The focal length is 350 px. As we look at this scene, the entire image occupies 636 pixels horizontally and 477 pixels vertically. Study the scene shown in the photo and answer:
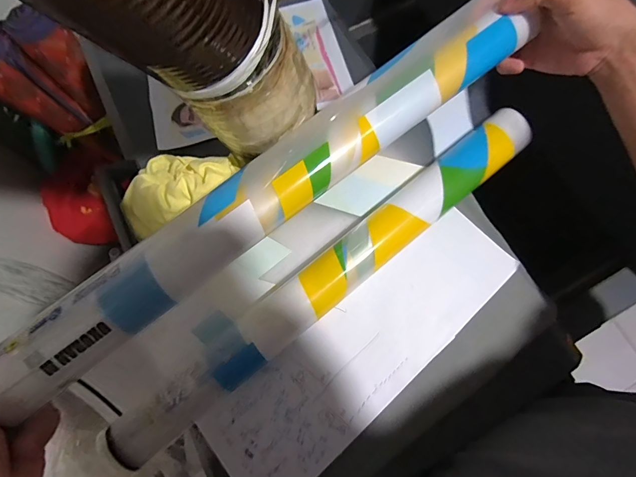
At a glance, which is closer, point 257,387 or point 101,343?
point 101,343

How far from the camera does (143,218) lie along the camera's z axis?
0.447m

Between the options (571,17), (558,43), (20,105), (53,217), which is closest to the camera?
(571,17)

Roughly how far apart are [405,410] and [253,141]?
33.3 cm

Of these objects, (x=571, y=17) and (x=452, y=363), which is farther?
(x=452, y=363)

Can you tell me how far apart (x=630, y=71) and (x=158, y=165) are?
548mm

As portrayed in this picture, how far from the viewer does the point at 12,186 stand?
109.1 cm

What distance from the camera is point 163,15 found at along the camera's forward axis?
0.231 m

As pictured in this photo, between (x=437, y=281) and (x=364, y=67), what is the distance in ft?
1.133

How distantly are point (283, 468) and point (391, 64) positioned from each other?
0.421 m

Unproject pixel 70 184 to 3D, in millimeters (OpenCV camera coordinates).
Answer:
(-749, -162, 1121)

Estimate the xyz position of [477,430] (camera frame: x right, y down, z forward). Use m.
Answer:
(0.171, 0.205, 0.357)

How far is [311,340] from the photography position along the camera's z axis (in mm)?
403

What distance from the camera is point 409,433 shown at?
368 mm

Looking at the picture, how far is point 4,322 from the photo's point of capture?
2.999 ft

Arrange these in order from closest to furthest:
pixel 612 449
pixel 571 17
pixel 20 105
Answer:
pixel 612 449 → pixel 571 17 → pixel 20 105

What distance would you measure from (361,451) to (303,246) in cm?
24.2

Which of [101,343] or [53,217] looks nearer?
[101,343]

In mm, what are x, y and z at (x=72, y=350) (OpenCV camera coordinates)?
(-186, 86, 276)

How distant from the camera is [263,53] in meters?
0.289

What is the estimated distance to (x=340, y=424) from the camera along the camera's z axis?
1.216ft

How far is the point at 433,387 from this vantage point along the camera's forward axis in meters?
0.379

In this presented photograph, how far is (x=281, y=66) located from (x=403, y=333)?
1.002 feet
